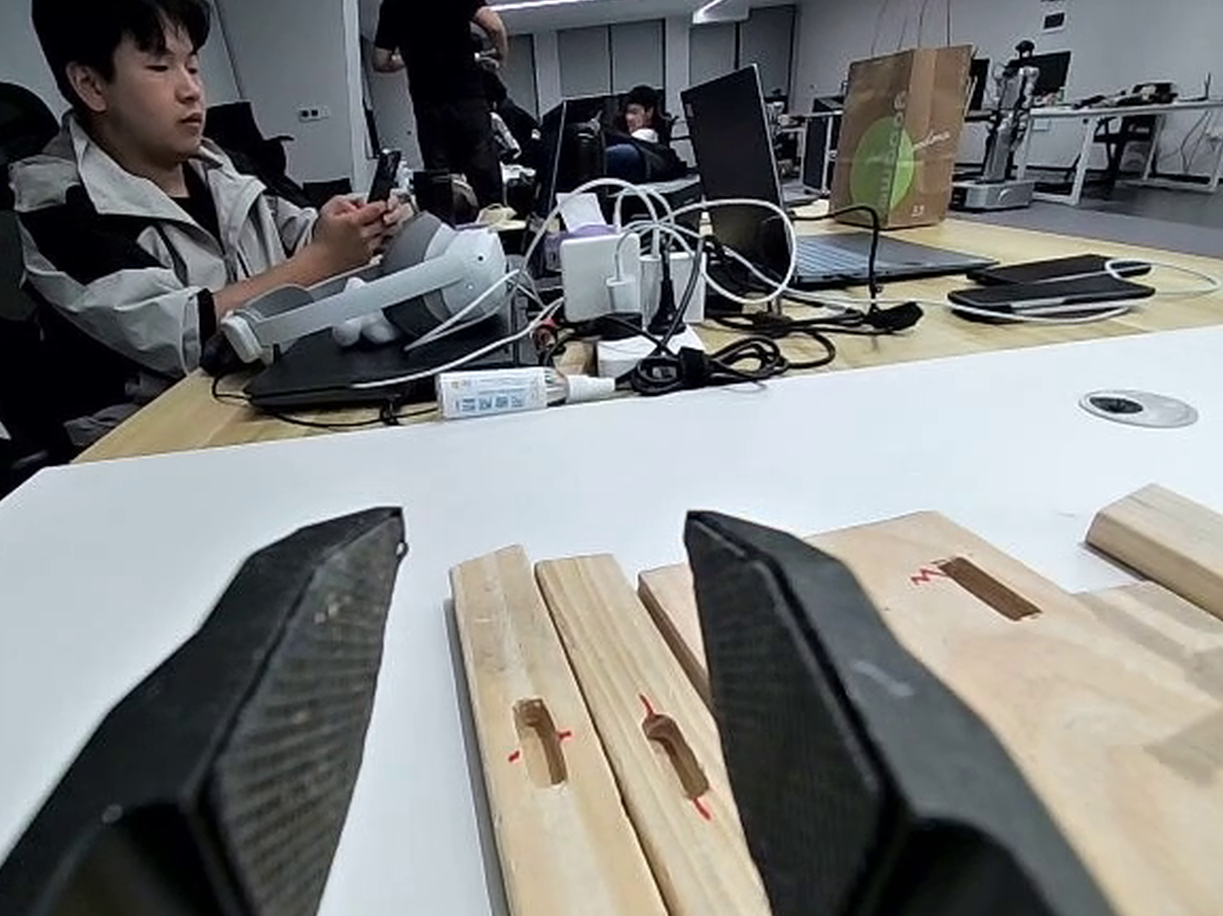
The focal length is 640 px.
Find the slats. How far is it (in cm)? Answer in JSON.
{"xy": [592, 770], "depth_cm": 18.2}
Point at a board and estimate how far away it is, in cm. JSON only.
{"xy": [973, 662], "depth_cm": 20.0}
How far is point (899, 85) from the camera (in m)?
1.04
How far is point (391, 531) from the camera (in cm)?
9.4
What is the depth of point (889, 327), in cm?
60.3
